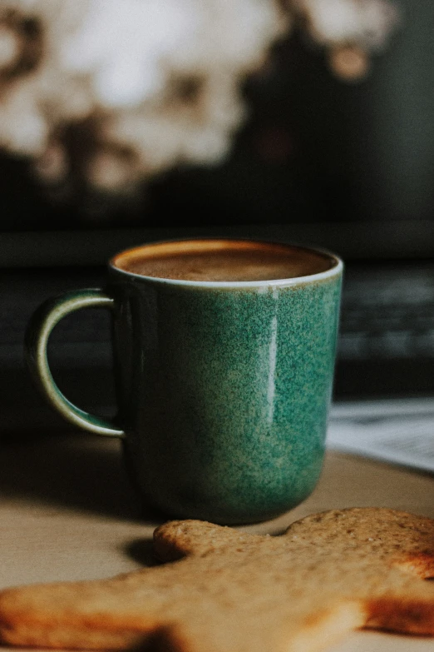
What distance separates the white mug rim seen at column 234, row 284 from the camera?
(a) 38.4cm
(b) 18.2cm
a
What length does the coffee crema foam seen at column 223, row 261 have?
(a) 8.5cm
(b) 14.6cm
a
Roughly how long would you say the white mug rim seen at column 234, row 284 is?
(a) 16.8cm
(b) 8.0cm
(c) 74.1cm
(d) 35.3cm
b
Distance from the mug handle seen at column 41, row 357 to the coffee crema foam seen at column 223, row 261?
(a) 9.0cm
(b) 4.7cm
a
